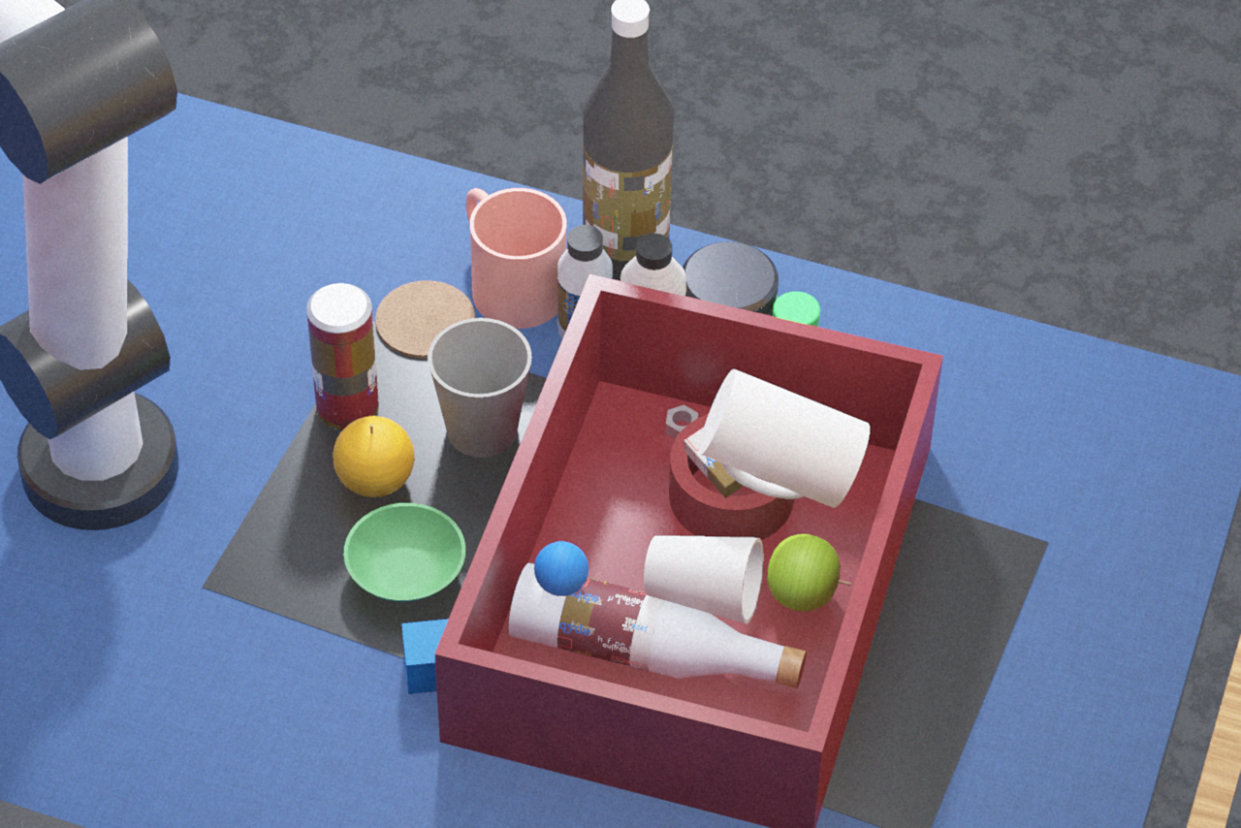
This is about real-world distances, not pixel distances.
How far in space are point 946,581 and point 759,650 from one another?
0.635 ft

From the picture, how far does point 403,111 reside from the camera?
4.08 m

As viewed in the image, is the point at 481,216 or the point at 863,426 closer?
the point at 863,426

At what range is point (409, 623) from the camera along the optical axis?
2493 millimetres

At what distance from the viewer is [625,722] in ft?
7.79

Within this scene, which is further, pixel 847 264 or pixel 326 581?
pixel 847 264

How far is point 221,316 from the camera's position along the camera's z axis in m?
2.75

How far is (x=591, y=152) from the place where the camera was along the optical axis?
8.723 ft

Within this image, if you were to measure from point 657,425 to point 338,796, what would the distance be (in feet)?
1.46

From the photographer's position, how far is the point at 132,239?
9.198ft

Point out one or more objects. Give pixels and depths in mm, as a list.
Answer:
- ball (561,568): 2454 mm
- can (732,276): 2737 mm

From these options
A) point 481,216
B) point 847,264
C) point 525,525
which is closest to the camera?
point 525,525

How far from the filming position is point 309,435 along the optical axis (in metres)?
2.66

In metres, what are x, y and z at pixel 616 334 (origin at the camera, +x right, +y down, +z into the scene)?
(-0.004, -0.067, 2.649)

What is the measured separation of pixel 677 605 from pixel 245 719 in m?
0.35

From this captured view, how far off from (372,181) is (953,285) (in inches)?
48.39

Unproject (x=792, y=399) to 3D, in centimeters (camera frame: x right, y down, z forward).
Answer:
(13.4, -1.1, 247.5)

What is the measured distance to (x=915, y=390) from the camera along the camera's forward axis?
8.359 feet
